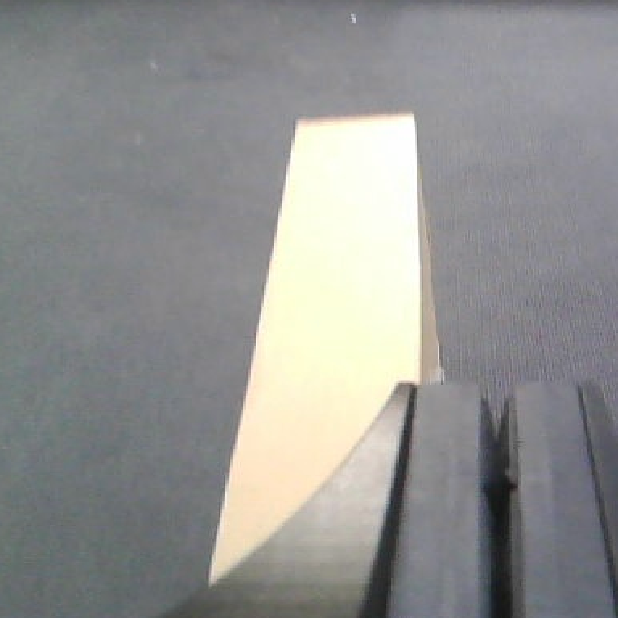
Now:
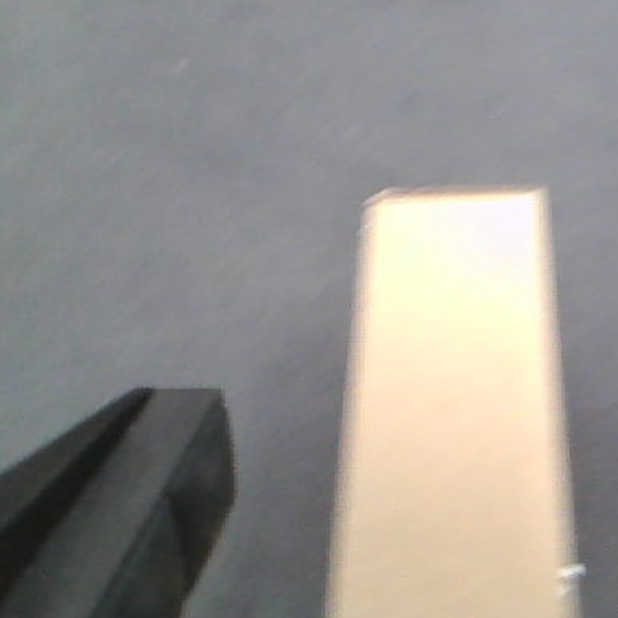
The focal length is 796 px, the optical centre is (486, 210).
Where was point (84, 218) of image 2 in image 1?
[51, 242]
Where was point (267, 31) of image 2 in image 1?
[213, 113]
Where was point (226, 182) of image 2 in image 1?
[173, 214]
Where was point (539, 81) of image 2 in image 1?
[436, 140]
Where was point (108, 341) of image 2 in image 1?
[68, 326]
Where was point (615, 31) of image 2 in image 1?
[497, 107]
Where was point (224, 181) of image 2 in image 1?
[172, 213]
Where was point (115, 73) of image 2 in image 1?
[82, 144]
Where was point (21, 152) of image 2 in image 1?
out of view
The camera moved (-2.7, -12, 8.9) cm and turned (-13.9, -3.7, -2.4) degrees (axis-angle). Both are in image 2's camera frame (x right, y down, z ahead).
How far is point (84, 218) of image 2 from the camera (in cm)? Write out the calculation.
In image 1: (51, 242)
Lens distortion: small
With the camera's turn undone = (51, 242) rotated by (13.9, 3.7, 2.4) degrees = (110, 32)
Shift in y = 32 - 218 = -186 px
Pixels from centre = 32 - 210 = -178 px
Depth = (focal length × move down - pixels from centre × move ahead) / shift = (796 × (-12) - (-178) × 8.9) / (-186) = (-9552 - (-1584.2)) / (-186) = -7967.8 / (-186) = 42.8 cm
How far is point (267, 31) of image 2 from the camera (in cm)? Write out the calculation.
In image 1: (213, 113)
Lens distortion: small
With the camera's turn undone = (213, 113) rotated by (13.9, 3.7, 2.4) degrees = (263, -100)
Shift in y = -100 - 31 = -131 px
Pixels from centre = -100 - 210 = -310 px
Depth = (focal length × move down - pixels from centre × move ahead) / shift = (796 × (-12) - (-310) × 8.9) / (-131) = (-9552 - (-2759)) / (-131) = -6793 / (-131) = 51.9 cm
